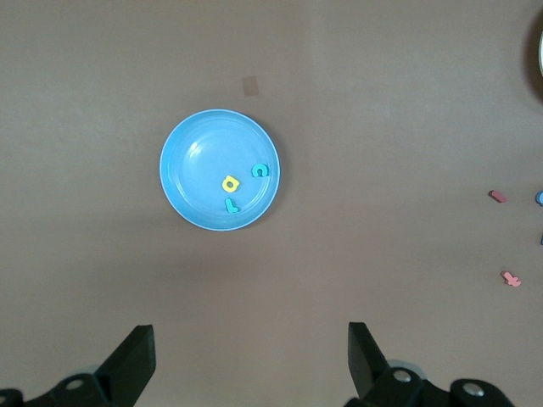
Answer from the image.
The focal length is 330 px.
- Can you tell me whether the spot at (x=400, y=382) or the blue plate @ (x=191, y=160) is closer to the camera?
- the spot at (x=400, y=382)
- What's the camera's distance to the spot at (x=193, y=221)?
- roughly 0.552m
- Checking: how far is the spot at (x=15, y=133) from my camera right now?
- roughly 0.565m
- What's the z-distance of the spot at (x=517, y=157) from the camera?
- roughly 0.530m
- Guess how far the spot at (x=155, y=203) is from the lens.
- roughly 0.574m
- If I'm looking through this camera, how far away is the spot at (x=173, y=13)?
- roughly 0.519m
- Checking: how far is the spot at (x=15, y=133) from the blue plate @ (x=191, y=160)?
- roughly 0.313m
